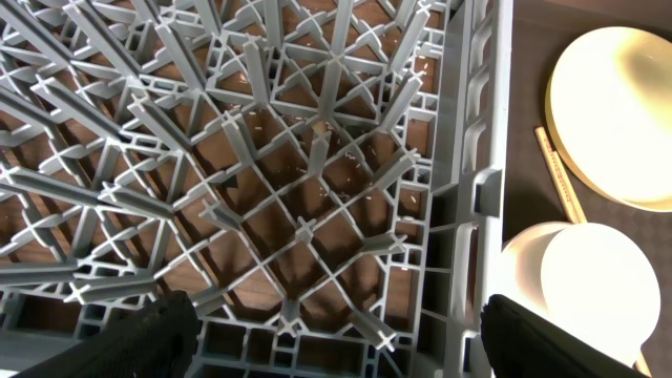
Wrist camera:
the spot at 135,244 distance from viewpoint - 26.0 centimetres
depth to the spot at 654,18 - 37.2 centimetres
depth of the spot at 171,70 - 29.1 centimetres
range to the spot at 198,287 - 25.9 centimetres
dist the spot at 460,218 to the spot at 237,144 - 16.0 centimetres
